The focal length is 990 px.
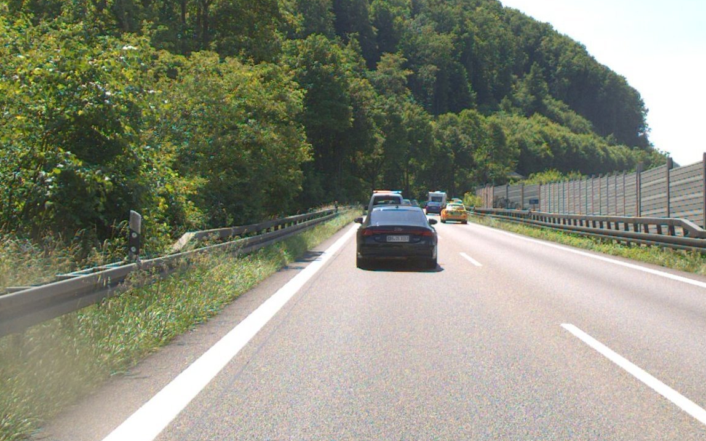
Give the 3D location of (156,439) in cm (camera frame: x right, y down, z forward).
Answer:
(-126, 134, 649)

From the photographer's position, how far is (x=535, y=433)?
21.7 feet

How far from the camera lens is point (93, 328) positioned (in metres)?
8.94

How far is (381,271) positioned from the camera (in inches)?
849

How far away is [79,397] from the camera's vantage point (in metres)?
7.60

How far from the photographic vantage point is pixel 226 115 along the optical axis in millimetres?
23180

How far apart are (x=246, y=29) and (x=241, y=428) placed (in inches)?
1007

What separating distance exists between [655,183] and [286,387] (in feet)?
96.8

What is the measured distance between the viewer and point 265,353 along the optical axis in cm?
1013

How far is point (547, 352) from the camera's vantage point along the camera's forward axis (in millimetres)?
10157

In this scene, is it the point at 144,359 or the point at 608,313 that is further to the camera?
the point at 608,313

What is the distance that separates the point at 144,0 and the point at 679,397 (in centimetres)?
2451

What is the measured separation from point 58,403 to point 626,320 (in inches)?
322

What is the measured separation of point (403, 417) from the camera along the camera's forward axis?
23.0 ft

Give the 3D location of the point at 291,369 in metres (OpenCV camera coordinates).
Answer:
(-0.56, 1.29, 9.13)

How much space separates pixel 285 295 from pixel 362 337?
195 inches

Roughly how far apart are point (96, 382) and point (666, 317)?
828 centimetres

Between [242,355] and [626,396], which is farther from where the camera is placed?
[242,355]

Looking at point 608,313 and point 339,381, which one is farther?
point 608,313

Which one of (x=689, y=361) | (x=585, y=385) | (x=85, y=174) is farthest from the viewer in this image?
(x=85, y=174)

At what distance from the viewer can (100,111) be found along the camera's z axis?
590 inches

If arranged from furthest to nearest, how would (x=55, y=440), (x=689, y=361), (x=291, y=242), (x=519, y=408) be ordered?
(x=291, y=242), (x=689, y=361), (x=519, y=408), (x=55, y=440)

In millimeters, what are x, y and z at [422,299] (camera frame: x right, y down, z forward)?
(1074, 1176, 15414)
